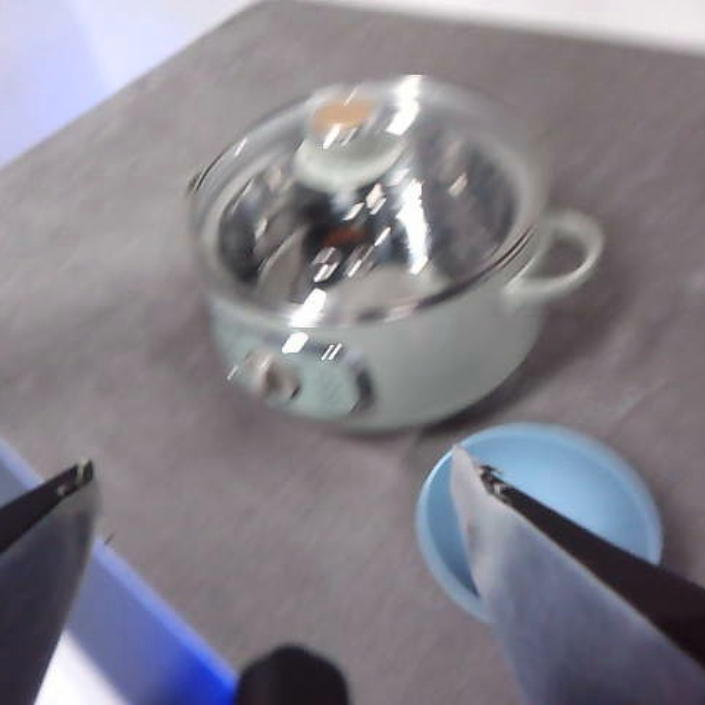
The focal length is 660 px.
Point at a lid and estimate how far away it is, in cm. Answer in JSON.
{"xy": [364, 204], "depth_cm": 52.8}
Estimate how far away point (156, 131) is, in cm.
82.9
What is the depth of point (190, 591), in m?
0.434
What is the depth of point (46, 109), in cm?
142.2
